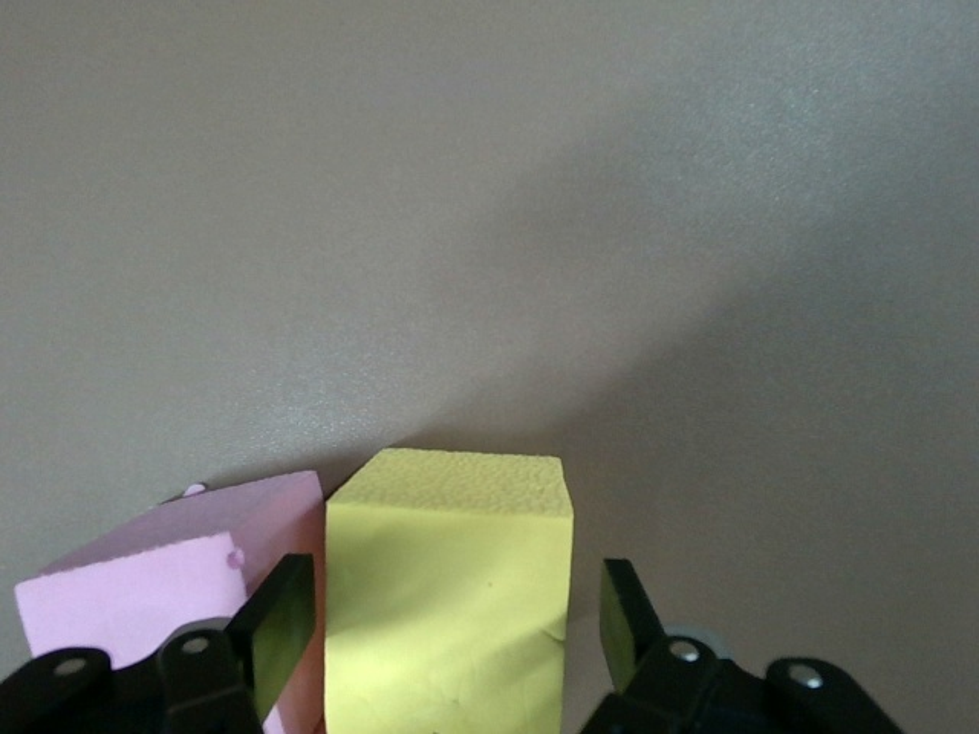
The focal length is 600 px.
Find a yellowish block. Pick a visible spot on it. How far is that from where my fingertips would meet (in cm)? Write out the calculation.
Where the fingertips would meet: pixel (457, 597), depth ≈ 16.4 cm
Yellowish block: pixel (450, 543), depth ≈ 14.2 cm
Forward = object depth − fingertip depth = 14.2 − 16.4 = -2.2 cm
Right of the fingertips ≈ 0.0 cm
Down from the fingertips ≈ -2.1 cm
Distance = √(forward² + right² + down²) = √((-2.2)² + 0.0² + (-2.1)²) = 3.0 cm
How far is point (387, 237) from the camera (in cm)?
19.5
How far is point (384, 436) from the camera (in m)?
0.201
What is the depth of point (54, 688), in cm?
9.5
